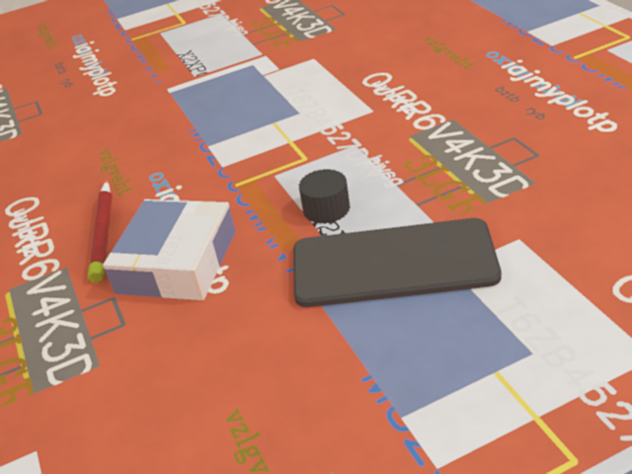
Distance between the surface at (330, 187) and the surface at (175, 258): 5.3 inches
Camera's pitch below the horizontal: 39 deg
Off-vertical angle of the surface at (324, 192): 88 deg
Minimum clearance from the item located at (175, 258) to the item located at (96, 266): 0.6 inches
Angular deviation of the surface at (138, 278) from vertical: 0 deg
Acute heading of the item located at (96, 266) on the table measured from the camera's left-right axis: 82 deg
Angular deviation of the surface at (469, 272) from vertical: 90 deg
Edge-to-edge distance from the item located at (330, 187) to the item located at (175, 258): 2.2 inches
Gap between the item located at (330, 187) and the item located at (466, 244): 0.9 inches
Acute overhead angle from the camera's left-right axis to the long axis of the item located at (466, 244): 1 deg
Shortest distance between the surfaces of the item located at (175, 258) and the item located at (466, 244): 2.1 inches
